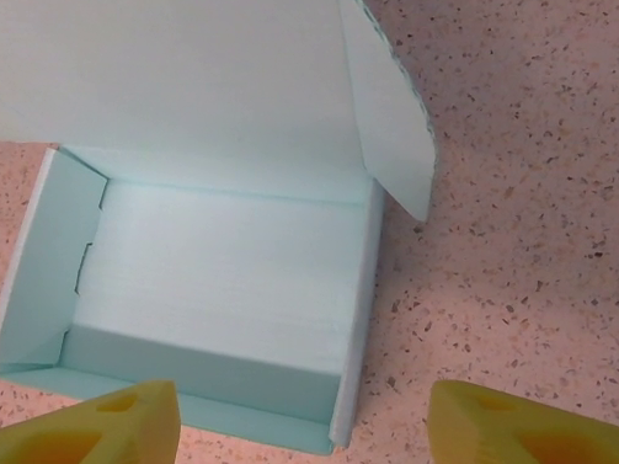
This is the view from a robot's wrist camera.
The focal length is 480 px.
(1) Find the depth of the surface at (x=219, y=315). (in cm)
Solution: It's about 22.7 centimeters away.
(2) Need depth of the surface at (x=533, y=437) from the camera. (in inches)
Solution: 2.8 inches, roughly.
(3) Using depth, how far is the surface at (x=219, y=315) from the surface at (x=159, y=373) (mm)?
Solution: Around 39 millimeters.
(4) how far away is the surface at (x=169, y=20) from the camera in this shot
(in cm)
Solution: Maybe 11.8 centimeters.
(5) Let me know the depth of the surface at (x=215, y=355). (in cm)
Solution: I'd say 22.3 centimeters.
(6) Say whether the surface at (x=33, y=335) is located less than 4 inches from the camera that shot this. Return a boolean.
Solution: false
